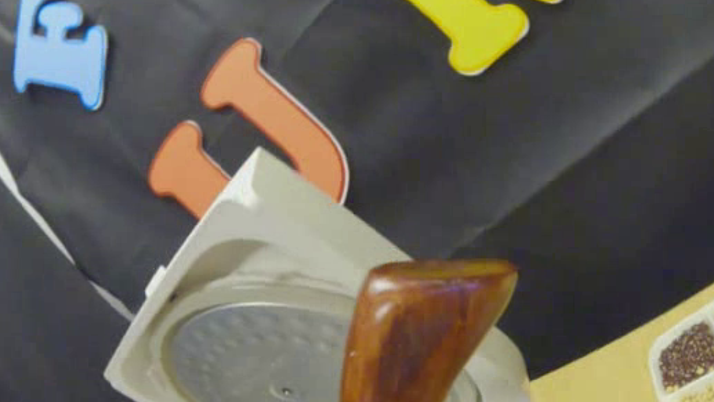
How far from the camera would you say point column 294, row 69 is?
About 56.2cm
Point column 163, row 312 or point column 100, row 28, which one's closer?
Point column 163, row 312
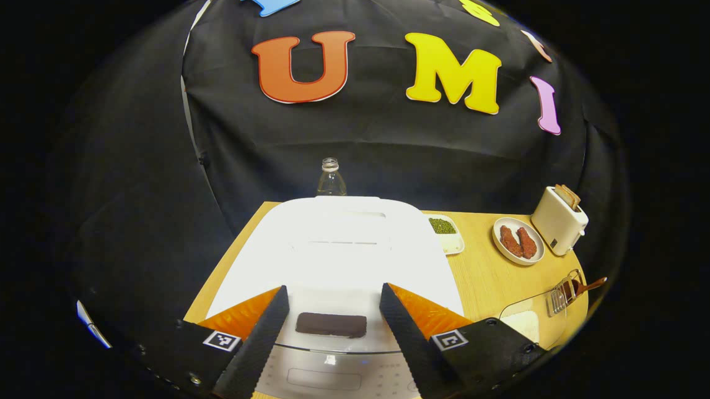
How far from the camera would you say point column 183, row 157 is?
About 45.0cm
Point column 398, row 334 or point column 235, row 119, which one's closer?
Point column 398, row 334
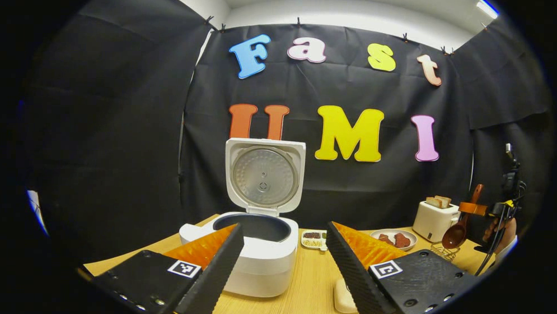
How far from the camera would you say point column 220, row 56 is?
About 87.2cm
